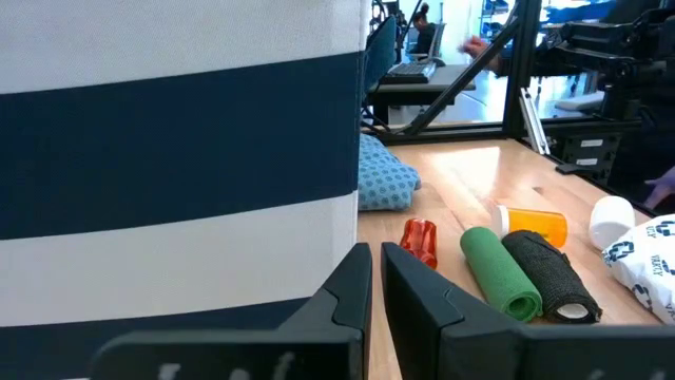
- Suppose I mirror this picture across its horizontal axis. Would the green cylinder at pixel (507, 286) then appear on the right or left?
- right
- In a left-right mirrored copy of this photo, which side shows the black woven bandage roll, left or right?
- left
